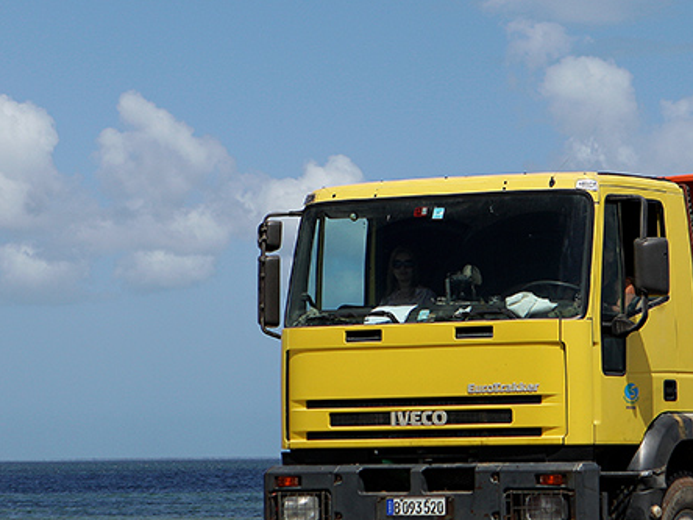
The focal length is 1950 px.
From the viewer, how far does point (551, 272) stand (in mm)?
13826

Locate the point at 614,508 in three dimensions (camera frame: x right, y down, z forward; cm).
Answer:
(190, 176, 1377)

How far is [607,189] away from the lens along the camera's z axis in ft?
45.9

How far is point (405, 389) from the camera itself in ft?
45.8

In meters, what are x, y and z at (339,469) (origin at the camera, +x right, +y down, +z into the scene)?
(-0.05, 1.50, 14.13)

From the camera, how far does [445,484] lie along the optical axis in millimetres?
13882

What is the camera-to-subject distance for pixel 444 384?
45.4 feet

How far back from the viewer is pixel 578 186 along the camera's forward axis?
13.9 m

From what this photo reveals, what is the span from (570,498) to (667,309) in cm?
183

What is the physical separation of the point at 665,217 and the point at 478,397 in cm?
211

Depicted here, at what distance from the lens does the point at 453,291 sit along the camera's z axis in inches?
554

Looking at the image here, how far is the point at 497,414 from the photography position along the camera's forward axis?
1370 cm

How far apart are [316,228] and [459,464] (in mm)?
2128

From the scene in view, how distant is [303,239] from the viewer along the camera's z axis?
1459cm

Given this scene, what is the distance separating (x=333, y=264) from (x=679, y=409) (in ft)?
9.24

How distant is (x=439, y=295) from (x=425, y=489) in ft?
4.58

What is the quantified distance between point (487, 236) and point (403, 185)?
2.85 feet

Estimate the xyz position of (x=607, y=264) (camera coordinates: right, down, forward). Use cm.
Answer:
(186, 4, 1383)
